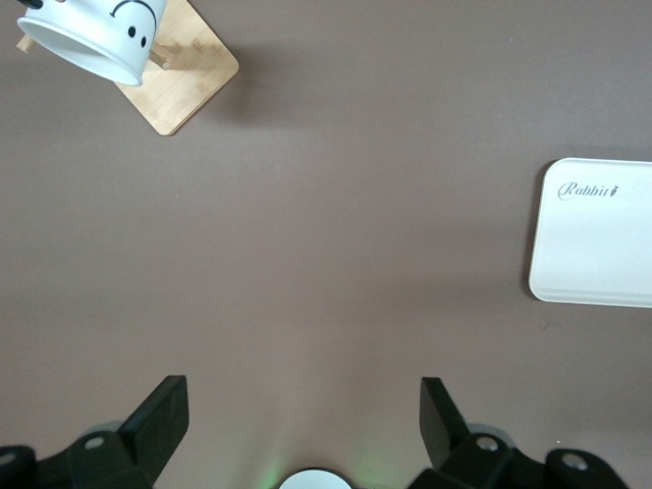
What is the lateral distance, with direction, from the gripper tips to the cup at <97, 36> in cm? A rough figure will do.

17 centimeters to the left

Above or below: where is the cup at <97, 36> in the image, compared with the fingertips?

above

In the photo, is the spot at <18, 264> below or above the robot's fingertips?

above

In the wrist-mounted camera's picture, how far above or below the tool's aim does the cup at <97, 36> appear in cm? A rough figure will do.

22 centimeters up

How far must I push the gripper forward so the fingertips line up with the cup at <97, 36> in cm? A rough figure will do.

17 centimeters

